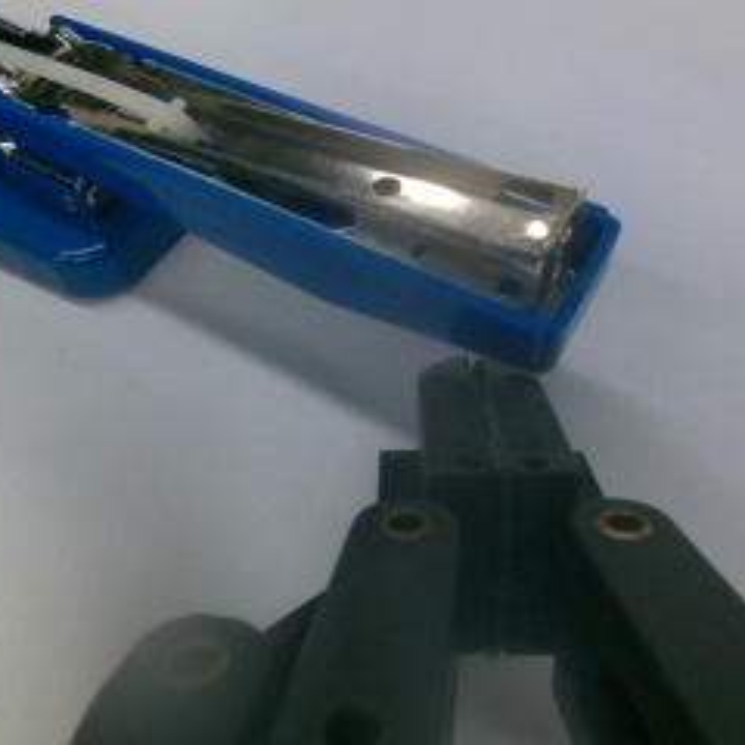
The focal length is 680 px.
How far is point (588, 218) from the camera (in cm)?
9.7
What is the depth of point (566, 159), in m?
0.15
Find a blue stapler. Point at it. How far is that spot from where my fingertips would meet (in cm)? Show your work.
Where the fingertips would meet: at (465, 410), depth ≈ 11.2 cm
Blue stapler: at (113, 147), depth ≈ 10.8 cm
Forward = object depth - fingertip depth = 10.8 - 11.2 = -0.4 cm
Right of the fingertips ≈ -5.7 cm
Down from the fingertips ≈ -4.2 cm
Total distance = √(forward² + right² + down²) = √((-0.4)² + (-5.7)² + (-4.2)²) = 7.1 cm
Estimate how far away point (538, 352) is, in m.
0.09
